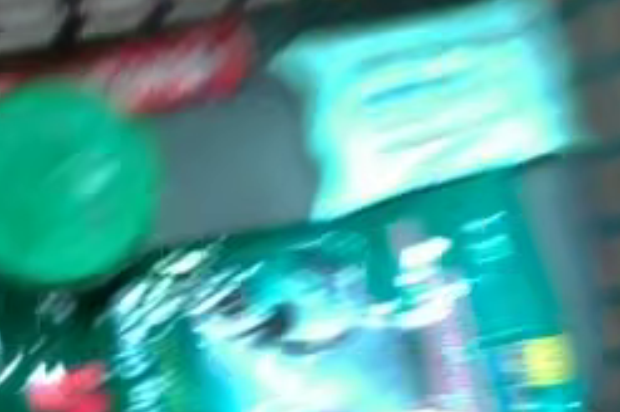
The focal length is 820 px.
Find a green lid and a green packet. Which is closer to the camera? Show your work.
Green lid: at (56, 167), depth ≈ 25.9 cm
Green packet: at (312, 373), depth ≈ 34.5 cm
Compare the depths: 25.9 < 34.5
Closer: green lid
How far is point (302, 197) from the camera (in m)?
0.36
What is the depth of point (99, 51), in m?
0.33
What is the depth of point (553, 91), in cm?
37.2
